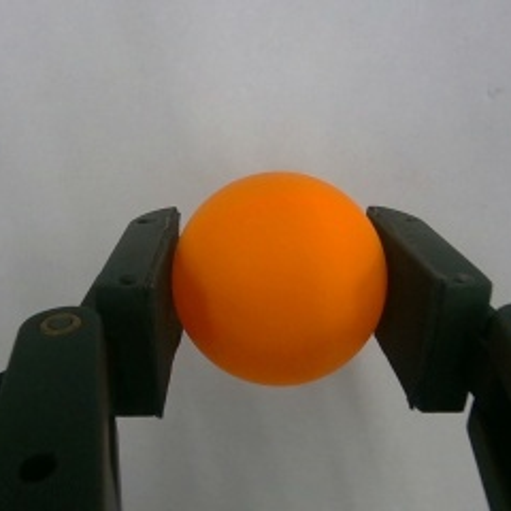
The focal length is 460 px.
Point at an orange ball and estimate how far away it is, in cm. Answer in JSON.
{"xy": [279, 275], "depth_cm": 8.6}
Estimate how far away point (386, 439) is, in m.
0.142
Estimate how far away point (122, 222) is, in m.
0.149
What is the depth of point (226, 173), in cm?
14.7
